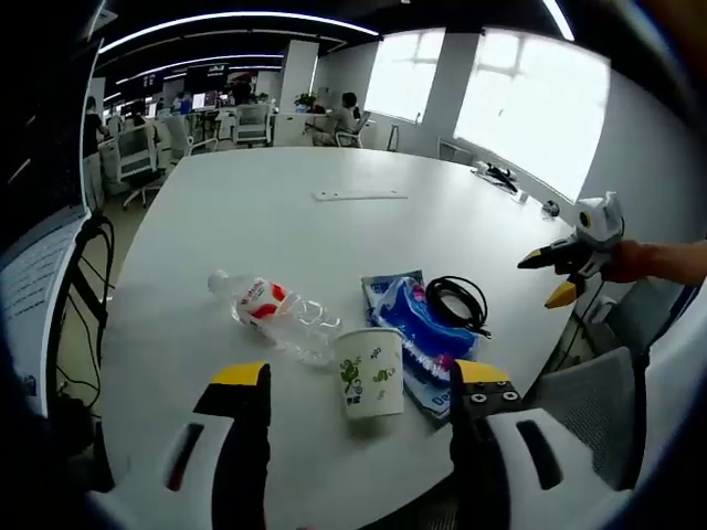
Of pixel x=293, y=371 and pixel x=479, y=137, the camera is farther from pixel x=479, y=137.
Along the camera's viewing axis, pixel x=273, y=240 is thirty-nine centimetres out.
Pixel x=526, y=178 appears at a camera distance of one hundred ninety-one centimetres.
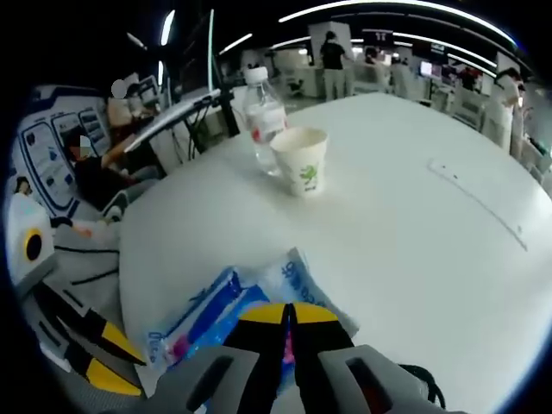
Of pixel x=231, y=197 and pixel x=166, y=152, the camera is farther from pixel x=166, y=152.
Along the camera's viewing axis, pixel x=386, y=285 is fifteen centimetres out.
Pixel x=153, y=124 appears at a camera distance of thirty-three centimetres.
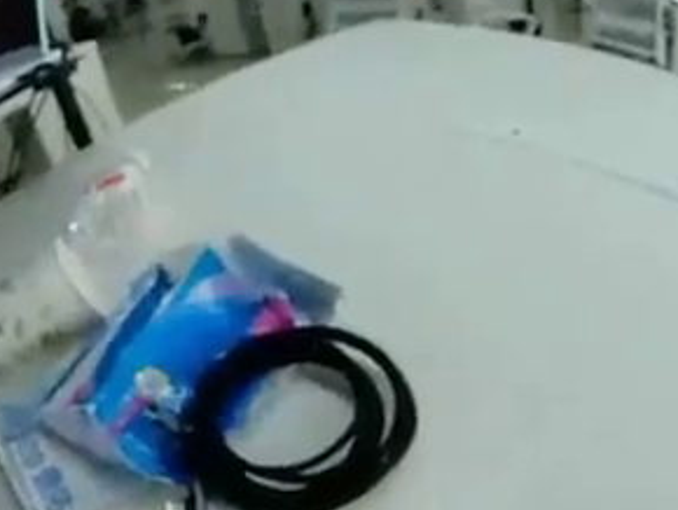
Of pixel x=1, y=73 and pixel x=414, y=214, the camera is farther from pixel x=1, y=73.
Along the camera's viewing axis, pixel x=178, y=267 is thirty centimetres out.
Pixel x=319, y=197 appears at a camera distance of forty-two centimetres.
